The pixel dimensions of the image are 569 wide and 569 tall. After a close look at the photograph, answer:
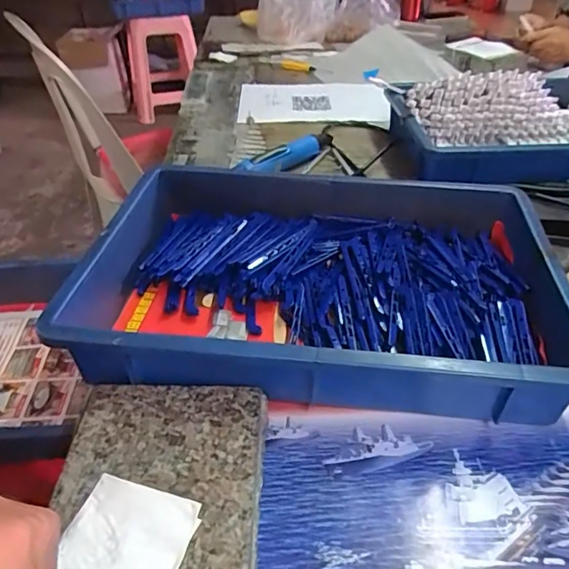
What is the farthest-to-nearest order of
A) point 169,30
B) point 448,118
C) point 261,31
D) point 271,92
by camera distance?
point 169,30, point 261,31, point 271,92, point 448,118

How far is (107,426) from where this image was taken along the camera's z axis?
38.1 cm

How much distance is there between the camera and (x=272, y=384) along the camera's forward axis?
39.9 cm

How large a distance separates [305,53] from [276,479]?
1.141 metres

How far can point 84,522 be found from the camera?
1.066 feet

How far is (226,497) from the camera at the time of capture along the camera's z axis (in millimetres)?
336

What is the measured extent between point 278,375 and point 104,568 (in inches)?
6.43

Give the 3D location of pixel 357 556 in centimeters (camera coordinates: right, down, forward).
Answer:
(4.8, 17.9, 32.9)

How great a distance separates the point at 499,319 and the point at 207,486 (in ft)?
0.976

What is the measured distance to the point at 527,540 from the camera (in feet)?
1.101

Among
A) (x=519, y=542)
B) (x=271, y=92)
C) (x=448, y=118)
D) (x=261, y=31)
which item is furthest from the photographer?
(x=261, y=31)

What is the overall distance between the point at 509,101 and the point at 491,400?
1.838 feet

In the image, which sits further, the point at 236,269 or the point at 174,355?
the point at 236,269

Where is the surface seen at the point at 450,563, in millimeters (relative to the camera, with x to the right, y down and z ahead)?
(109, 183, 324)

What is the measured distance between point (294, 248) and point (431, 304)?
16.4cm

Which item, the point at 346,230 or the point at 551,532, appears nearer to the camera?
the point at 551,532

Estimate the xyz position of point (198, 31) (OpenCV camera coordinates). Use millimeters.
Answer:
(-446, -1311, 2617)

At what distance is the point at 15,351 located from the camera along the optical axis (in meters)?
0.701

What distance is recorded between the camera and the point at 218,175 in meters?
0.601

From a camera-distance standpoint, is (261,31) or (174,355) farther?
(261,31)

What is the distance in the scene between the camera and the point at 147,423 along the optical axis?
1.252ft

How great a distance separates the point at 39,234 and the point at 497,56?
161.3cm

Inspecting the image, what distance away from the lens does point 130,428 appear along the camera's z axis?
379 millimetres
